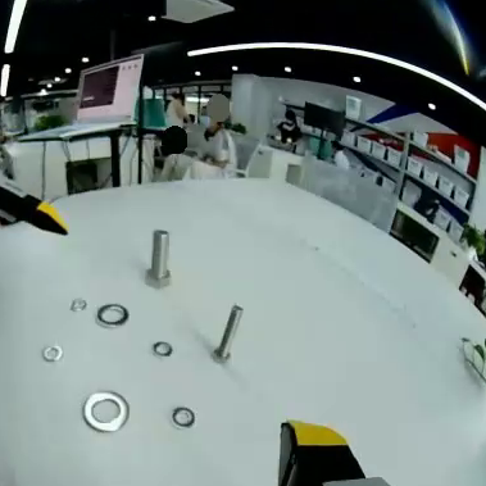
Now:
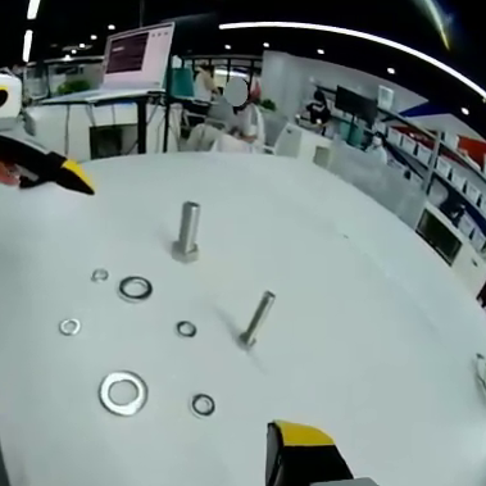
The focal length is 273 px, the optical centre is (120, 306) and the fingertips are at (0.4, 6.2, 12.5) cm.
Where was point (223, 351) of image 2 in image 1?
[200, 367]
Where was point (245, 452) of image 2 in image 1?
[229, 460]
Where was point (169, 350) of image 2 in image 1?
[147, 369]
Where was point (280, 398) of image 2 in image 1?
[259, 403]
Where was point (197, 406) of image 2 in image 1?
[177, 418]
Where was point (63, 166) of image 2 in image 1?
[38, 208]
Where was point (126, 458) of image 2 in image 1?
[111, 471]
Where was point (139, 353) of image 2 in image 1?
[118, 374]
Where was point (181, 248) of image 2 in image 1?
[154, 274]
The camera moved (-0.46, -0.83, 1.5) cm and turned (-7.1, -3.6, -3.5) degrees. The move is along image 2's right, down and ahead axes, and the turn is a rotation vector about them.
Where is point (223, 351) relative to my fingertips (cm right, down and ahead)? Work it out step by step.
Same point in image 1: (200, 367)
Lens distortion: small
Corrected for the turn = (200, 367) rotated by (7.1, 3.6, 3.5) degrees = (214, 338)
Shift in y = 338 − 351 = -13 px
Pixels from centre = 338 − 306 = 32 px
Depth = (focal length × move down − pixels from centre × move ahead) / shift = (273 × (-0.83) − 32 × 1.5) / (-13) = (-226.59 − 48) / (-13) = -274.59 / (-13) = 21.1 cm
Right of the camera ≈ 8.6 cm
Down from the camera ≈ 3.8 cm
Offset = (right, down, depth) − fingertips = (8.6, 3.8, 21.1) − (0.4, 6.2, 12.5) = (8.2, -2.4, 8.6) cm
Between the fingers? no
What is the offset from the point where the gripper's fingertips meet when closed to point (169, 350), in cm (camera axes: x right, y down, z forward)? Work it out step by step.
Same point in image 1: (147, 369)
Lens distortion: small
Corrected for the turn = (147, 369) rotated by (7.1, 3.6, 3.5) degrees = (161, 337)
Shift in y = 337 − 350 = -13 px
Pixels from centre = 337 − 306 = 31 px
Depth = (focal length × move down − pixels from centre × move ahead) / shift = (273 × (-0.83) − 31 × 1.5) / (-13) = (-226.59 − 46.5) / (-13) = -273.09 / (-13) = 21.0 cm
Right of the camera = (x − centre x) × depth / focal length = (169 − 120) × 21.0 / 273 = 3.8 cm
Down from the camera = (y − centre y) × depth / focal length = (350 − 306) × 21.0 / 273 = 3.4 cm
Offset = (right, down, depth) − fingertips = (3.8, 3.4, 21.0) − (0.4, 6.2, 12.5) = (3.4, -2.8, 8.5) cm
Between the fingers? no
